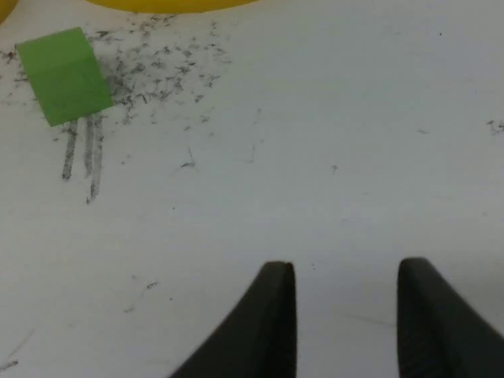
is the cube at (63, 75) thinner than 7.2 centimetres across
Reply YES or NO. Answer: YES.
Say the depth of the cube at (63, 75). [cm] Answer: 28
